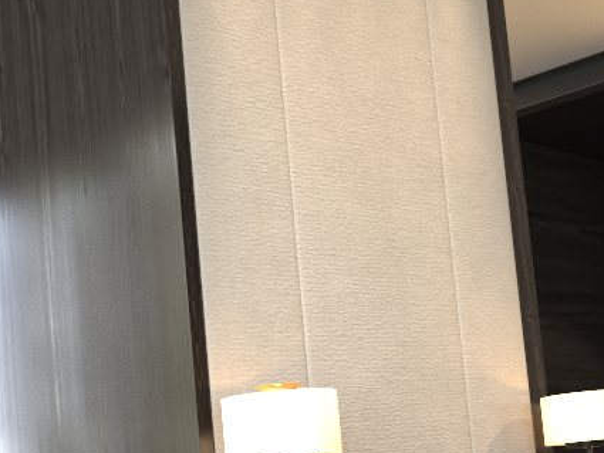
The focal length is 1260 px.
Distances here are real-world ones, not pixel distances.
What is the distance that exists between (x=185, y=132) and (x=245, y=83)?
1.27 feet

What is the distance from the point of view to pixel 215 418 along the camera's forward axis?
424 cm

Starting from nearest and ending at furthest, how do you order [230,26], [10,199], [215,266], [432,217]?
[215,266], [230,26], [10,199], [432,217]

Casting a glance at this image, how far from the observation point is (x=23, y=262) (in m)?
4.92

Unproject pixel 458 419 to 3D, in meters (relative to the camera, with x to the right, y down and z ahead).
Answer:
(0.65, 0.81, 5.19)

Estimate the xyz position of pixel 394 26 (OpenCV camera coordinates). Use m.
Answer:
(0.40, -0.85, 5.44)

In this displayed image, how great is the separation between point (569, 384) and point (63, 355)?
25.2 feet

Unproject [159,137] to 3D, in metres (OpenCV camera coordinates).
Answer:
(-0.48, -0.30, 4.41)

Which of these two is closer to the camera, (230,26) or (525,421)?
(230,26)

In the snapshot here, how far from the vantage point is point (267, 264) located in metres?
4.57

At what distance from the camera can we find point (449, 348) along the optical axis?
525 centimetres

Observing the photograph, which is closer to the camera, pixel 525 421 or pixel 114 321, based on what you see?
pixel 114 321

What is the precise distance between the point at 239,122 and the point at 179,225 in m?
0.53

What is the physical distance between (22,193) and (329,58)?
1.31 metres

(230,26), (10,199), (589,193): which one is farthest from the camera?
(589,193)

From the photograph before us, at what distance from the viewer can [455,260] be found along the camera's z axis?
213 inches

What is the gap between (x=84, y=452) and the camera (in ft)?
14.9

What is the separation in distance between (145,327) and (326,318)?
726 mm

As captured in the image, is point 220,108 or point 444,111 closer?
point 220,108

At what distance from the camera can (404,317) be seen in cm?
507

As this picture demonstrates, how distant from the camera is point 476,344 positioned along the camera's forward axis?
5.39m

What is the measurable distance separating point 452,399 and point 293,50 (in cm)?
156

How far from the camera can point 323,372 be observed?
466cm
